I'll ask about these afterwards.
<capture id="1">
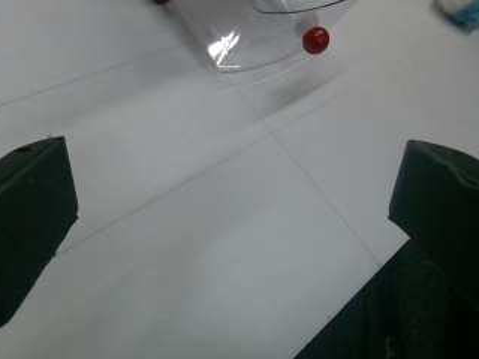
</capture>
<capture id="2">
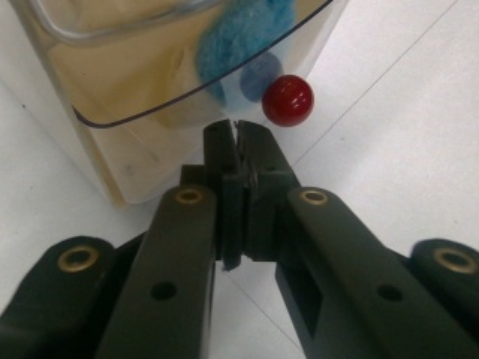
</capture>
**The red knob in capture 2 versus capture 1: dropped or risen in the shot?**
Dropped

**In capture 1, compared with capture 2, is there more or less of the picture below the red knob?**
More

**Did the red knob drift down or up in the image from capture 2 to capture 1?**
Up

